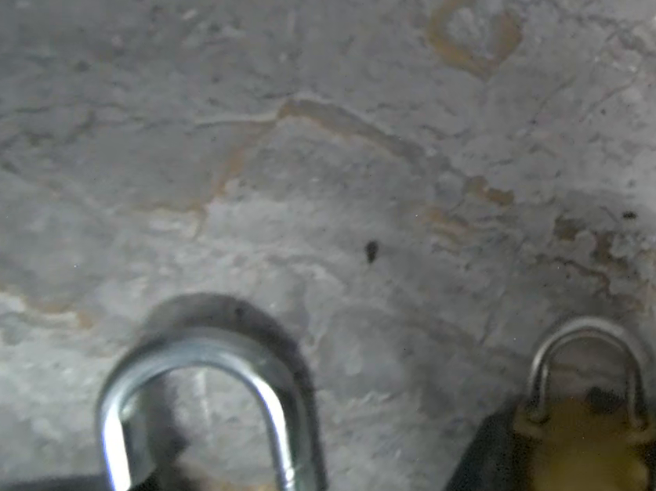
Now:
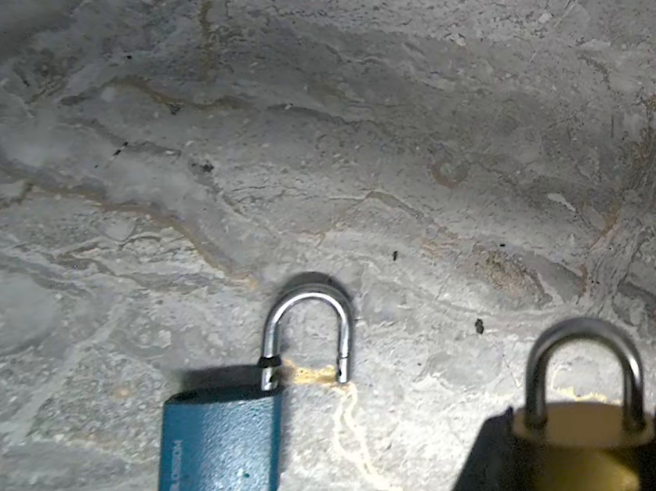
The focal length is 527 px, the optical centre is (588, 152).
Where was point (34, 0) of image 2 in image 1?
out of view
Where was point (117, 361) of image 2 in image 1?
out of view
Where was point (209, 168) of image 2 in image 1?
out of view
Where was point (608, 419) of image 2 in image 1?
on the gripper
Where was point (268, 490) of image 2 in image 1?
out of view
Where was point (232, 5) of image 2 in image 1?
out of view
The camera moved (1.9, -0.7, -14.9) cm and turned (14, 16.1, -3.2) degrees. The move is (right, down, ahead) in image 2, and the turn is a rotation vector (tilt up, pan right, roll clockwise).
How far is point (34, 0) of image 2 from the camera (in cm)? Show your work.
Same point in image 1: out of view, so can't triangulate
Depth by eye ≈ 18.8 cm
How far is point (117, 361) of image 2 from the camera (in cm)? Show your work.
Same point in image 1: out of view, so can't triangulate
Depth by eye ≈ 19.1 cm
